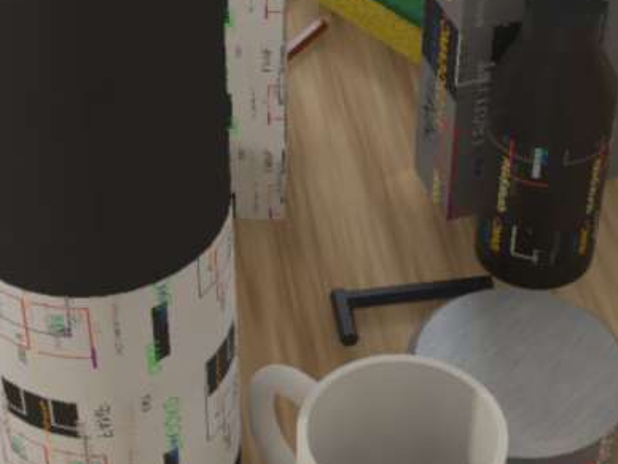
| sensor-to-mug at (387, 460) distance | 24.6 in |
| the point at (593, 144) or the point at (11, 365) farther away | the point at (593, 144) |
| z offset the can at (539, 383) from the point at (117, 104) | 7.2 in |
